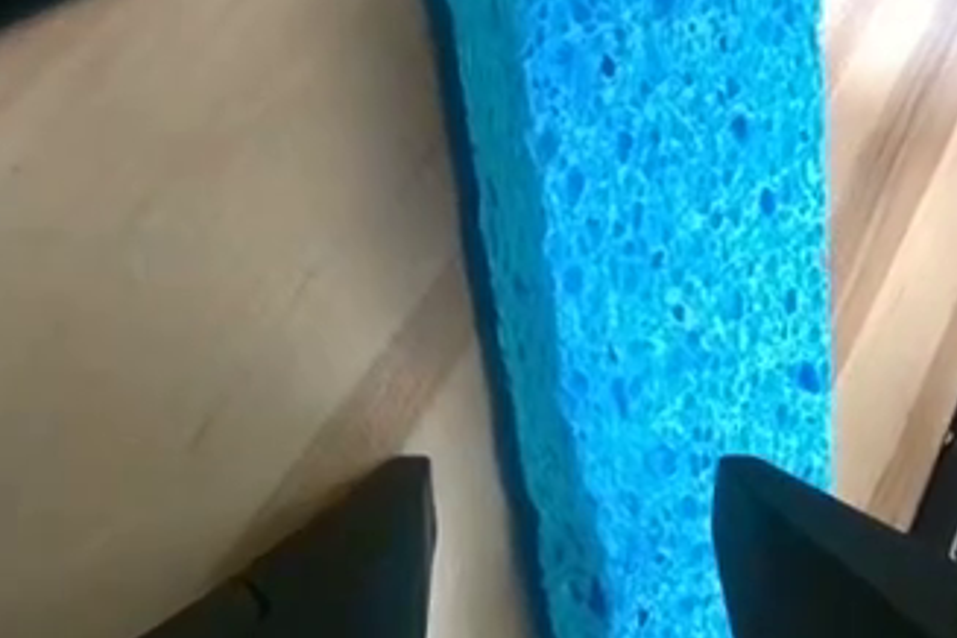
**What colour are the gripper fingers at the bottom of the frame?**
black

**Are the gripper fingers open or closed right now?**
open

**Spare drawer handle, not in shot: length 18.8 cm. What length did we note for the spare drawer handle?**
18.8 cm

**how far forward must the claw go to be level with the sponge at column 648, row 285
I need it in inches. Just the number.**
0.5

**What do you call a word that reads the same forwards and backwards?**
a palindrome

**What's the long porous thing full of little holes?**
It's a sponge.

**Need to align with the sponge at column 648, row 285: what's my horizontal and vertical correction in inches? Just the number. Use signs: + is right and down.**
[+0.3, -0.9]

